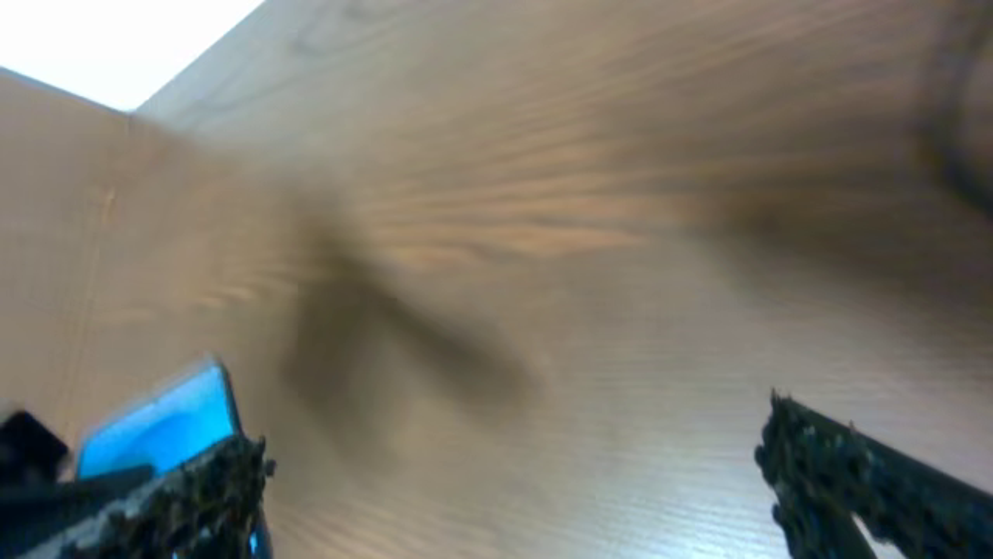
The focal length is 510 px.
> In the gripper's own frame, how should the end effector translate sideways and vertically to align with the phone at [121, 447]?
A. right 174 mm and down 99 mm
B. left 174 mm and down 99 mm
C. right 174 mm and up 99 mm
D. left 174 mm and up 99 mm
B. left 174 mm and down 99 mm
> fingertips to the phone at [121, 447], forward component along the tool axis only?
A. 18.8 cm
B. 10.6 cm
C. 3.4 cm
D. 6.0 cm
B. 10.6 cm
